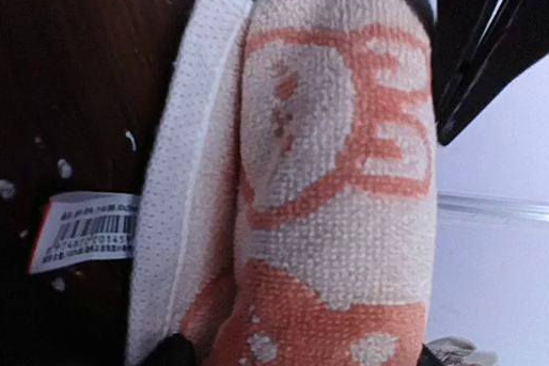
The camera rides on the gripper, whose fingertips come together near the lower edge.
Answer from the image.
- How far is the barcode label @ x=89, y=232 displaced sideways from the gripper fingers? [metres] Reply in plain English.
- My estimate is 0.042 meters left.
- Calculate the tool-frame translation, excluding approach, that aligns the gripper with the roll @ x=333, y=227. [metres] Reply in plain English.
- Approximately 0.008 meters right and 0.047 meters up.
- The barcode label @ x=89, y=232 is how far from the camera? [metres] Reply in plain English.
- It's 0.066 meters away.
